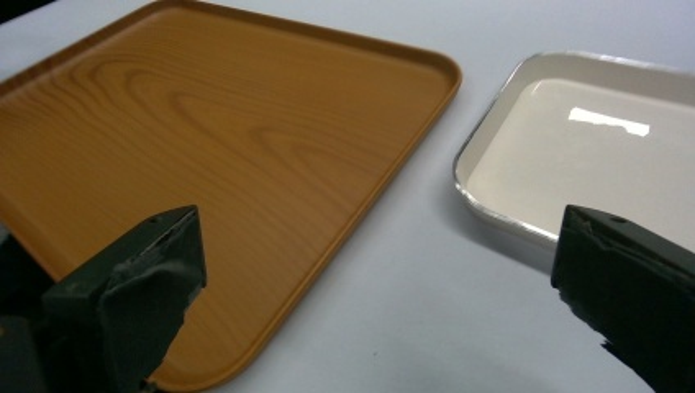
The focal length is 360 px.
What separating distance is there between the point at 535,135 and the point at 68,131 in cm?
34.8

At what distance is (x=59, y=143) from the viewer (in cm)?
27.7

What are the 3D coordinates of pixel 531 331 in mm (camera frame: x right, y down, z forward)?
(80, 58, 152)

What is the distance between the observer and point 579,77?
238 mm

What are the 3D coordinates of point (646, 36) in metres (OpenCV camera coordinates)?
(0.226, -0.121, 0.266)

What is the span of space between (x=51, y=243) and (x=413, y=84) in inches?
10.18

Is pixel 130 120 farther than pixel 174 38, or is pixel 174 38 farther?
pixel 174 38

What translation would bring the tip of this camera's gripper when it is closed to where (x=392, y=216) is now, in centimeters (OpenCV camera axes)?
(1.7, 0.3, 8.4)

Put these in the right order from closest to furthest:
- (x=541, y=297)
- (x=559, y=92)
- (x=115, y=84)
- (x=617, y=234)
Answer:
1. (x=617, y=234)
2. (x=541, y=297)
3. (x=559, y=92)
4. (x=115, y=84)

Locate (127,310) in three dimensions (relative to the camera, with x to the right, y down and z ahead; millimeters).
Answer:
(-38, 20, 61)

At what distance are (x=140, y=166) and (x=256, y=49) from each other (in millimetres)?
148

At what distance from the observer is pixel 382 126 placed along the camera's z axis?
23.7cm

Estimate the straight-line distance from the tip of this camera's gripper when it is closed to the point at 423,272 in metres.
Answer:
0.074

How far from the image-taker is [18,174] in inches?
10.22

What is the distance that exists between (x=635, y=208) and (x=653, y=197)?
0.53 inches

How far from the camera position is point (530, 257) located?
0.564 ft

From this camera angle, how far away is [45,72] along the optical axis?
13.67 inches

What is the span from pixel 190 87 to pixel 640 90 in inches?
12.88

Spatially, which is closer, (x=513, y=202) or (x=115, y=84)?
(x=513, y=202)

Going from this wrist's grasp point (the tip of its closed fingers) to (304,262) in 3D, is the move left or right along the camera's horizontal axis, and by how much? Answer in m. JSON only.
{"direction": "left", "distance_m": 0.030}

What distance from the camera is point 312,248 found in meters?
0.187

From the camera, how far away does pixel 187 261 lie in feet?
0.263

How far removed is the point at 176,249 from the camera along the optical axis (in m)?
0.076

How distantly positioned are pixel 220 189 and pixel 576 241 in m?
0.194

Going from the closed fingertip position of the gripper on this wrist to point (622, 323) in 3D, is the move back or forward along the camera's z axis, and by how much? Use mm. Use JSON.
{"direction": "back", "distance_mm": 41}

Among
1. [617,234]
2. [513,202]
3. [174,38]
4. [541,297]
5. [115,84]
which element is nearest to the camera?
[617,234]

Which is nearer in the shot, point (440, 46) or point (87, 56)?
point (440, 46)
